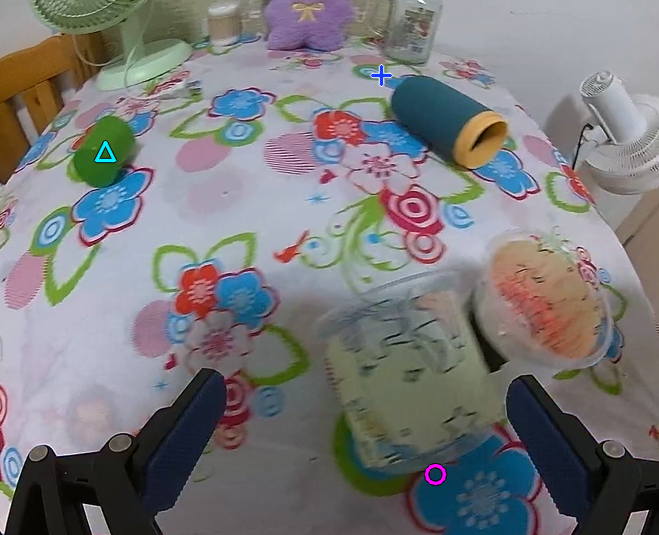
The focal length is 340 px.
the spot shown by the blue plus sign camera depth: 41 cm.
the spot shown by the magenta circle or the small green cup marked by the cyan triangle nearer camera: The spot shown by the magenta circle.
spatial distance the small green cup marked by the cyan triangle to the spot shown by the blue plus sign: 35 cm.
